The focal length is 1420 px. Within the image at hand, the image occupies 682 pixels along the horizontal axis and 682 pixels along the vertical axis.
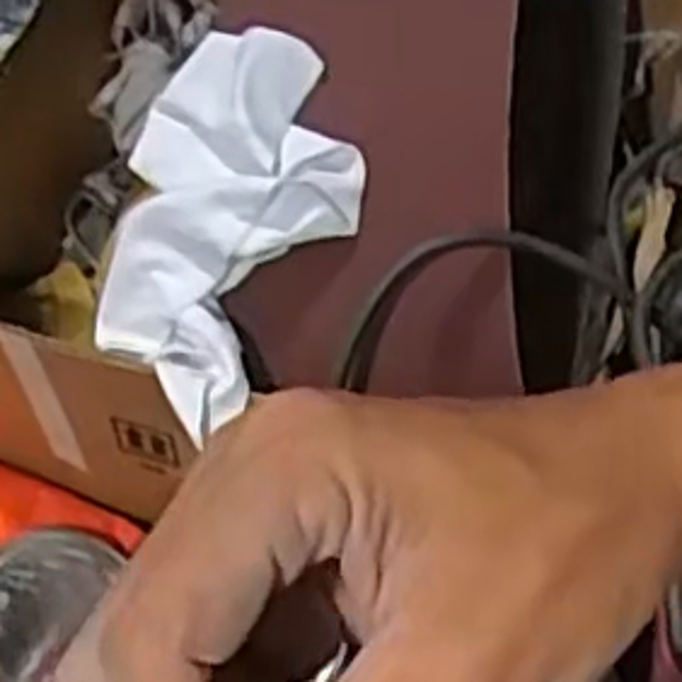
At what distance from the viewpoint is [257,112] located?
63.2 centimetres

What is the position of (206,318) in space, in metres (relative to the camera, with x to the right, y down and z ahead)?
(-0.061, -0.010, 0.639)

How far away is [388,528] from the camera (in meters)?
0.26

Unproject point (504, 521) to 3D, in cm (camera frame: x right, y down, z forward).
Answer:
(3.0, 3.3, 26.2)

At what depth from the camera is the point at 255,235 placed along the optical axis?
62.1 cm

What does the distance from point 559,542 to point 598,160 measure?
1.919 ft

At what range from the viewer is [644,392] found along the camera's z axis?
0.30m

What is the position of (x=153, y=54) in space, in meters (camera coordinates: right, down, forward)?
(-0.111, -0.169, 0.842)

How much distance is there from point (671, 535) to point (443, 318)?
1.084 feet

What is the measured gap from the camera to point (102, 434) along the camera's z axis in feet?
2.34

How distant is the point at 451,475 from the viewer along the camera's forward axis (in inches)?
10.33

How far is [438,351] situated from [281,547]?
0.37 meters

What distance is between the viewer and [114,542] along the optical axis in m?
0.76

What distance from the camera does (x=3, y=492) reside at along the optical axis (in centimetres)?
75.6

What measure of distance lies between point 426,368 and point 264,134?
126 millimetres

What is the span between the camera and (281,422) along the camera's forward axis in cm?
26.3
